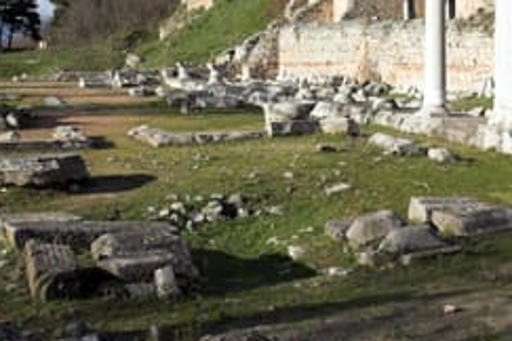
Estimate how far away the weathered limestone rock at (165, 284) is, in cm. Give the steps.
Opposite edges: (167, 265), (167, 299)
True size ~ 28.3 cm
Size in pixels = 299 - 265 = 34 px
Focal length ~ 830 px
Distance from the camera = focal length * true size / size in pixels = 830 * 28.3 / 34 = 690.9 cm
